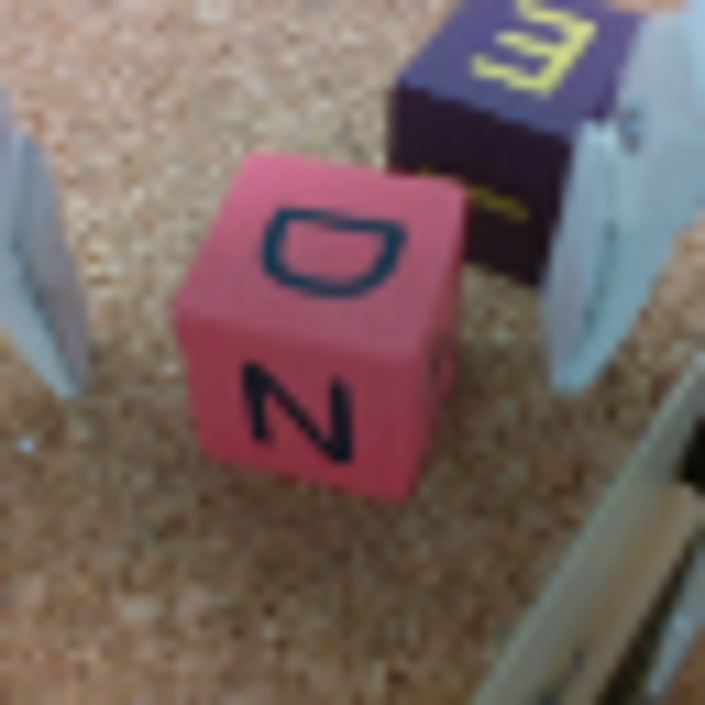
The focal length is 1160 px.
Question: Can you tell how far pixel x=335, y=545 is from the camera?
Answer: 6.9 in

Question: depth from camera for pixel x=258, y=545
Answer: 6.9 in

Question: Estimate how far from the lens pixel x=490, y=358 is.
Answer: 7.7 in

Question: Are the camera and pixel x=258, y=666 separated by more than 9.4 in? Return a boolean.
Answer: false

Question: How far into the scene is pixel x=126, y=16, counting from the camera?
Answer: 10.1 in

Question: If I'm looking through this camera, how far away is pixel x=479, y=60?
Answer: 7.4 in

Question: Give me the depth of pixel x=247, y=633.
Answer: 6.5 in

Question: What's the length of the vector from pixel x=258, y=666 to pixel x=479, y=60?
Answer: 4.0 in

